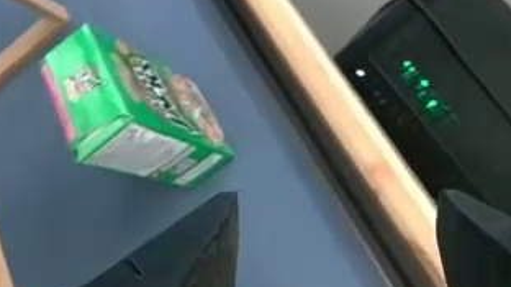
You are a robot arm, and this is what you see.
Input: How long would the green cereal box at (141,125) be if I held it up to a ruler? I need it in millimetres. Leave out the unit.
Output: 135
